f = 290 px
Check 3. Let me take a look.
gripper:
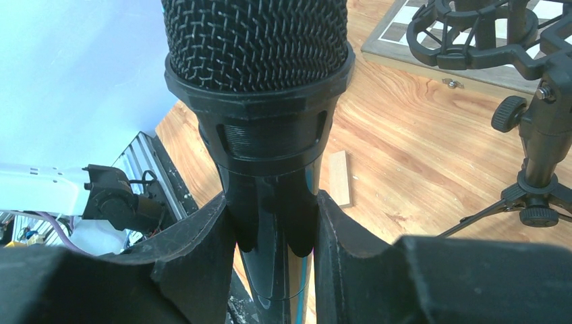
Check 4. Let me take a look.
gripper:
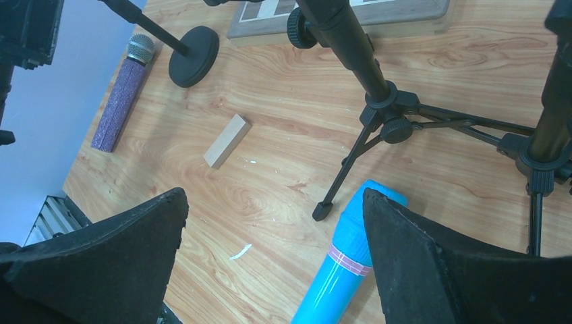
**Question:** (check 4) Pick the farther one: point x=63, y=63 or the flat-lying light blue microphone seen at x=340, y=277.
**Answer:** Of point x=63, y=63 and the flat-lying light blue microphone seen at x=340, y=277, the more remote from the camera is point x=63, y=63.

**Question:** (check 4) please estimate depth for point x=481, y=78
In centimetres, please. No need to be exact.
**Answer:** In camera coordinates, point x=481, y=78 has a depth of 24 cm.

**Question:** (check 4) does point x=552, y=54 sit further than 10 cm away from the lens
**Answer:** Yep.

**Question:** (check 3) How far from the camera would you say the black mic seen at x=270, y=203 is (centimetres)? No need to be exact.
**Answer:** From the lens, the black mic seen at x=270, y=203 is about 10 cm away.

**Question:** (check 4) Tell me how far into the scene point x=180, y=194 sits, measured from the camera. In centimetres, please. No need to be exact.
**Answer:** The picture puts point x=180, y=194 at a depth of 14 cm.

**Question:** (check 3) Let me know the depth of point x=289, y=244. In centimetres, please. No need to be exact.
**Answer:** The estimated depth of point x=289, y=244 from the camera is 12 cm.

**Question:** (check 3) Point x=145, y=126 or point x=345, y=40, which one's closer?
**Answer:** In the comparison between point x=345, y=40 and point x=145, y=126, the closer to the camera is point x=345, y=40.

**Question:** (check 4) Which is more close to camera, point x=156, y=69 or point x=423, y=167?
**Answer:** Weighing point x=156, y=69 against point x=423, y=167 for camera distance, the nearer is point x=423, y=167.

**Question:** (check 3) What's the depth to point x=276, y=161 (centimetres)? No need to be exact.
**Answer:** The z-distance from the camera to point x=276, y=161 is 9 cm.

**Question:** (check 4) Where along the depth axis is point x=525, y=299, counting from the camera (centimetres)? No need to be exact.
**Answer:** Point x=525, y=299 appears at a camera distance of 5 cm.

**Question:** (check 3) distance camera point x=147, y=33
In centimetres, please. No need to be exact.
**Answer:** Measured from the camera, point x=147, y=33 is 65 cm away.

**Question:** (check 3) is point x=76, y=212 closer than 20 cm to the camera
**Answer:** Nope.

